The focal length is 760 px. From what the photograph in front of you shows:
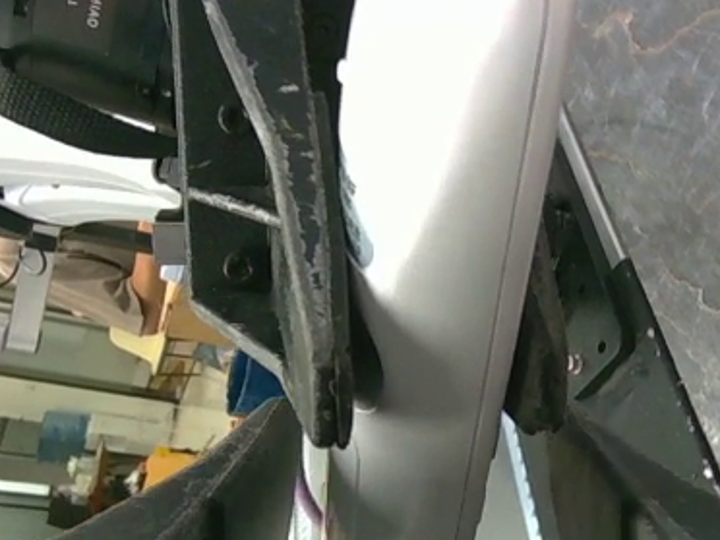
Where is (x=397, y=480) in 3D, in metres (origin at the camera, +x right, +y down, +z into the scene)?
(0.005, 0.030, 0.106)

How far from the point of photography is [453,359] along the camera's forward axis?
94 mm

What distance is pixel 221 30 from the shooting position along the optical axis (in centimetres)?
12.3

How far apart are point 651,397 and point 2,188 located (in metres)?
0.365

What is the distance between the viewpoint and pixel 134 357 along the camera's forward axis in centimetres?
596.8

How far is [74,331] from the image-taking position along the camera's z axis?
18.473ft

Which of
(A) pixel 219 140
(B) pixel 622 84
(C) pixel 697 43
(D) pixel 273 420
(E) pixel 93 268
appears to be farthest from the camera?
(E) pixel 93 268

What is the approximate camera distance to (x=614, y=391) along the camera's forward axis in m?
0.358

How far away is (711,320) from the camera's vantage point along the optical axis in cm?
31.3

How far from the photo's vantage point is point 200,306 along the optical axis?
0.153 metres

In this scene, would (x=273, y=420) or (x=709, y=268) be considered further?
(x=709, y=268)

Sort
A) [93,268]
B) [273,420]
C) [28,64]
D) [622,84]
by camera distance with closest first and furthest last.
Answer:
[273,420], [28,64], [622,84], [93,268]

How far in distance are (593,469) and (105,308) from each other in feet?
5.434

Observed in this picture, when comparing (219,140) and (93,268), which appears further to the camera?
(93,268)

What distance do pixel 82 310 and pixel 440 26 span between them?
1.706 m

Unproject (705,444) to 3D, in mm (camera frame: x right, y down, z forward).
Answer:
(144, 72, 298)

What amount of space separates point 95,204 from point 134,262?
4.118ft

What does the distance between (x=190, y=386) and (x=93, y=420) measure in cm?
99.6

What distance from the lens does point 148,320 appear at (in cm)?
167.9

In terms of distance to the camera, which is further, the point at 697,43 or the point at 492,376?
the point at 697,43

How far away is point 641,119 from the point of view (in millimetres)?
395

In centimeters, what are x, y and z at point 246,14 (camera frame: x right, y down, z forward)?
(-1.7, -4.0, 12.4)
